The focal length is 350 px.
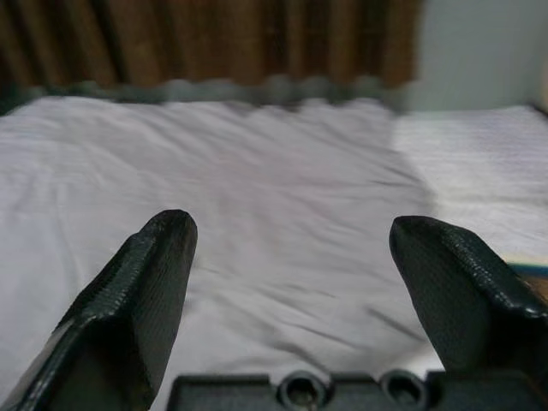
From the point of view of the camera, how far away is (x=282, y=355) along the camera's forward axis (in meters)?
0.349

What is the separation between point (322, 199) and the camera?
0.646 m

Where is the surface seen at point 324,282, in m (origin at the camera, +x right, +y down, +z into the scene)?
(0.066, 0.105, 0.455)

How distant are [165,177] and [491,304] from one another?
76.2cm

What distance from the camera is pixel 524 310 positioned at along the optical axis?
0.058 meters

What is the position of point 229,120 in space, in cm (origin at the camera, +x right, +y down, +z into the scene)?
(-13.2, -24.4, 102.4)

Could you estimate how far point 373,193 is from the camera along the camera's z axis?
639mm

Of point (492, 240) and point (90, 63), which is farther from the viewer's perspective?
point (90, 63)

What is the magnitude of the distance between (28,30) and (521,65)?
144.5 cm

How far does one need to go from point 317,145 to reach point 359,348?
55.2 cm

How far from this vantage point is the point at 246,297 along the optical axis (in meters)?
0.400

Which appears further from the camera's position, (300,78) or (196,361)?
(300,78)

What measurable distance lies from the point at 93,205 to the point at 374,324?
1.855 feet

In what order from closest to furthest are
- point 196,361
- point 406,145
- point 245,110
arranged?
point 196,361 < point 406,145 < point 245,110

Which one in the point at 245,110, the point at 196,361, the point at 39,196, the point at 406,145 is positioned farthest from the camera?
the point at 245,110

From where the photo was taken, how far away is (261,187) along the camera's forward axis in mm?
709

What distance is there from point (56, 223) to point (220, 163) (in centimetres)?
35.0

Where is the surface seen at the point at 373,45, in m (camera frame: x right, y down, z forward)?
(0.271, -0.431, 0.949)

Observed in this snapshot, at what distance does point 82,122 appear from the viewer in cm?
105.5

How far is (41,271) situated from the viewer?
0.518 metres

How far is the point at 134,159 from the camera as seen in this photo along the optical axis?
2.779 feet

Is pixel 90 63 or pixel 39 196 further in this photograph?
pixel 90 63

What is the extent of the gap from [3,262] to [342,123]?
0.779 meters
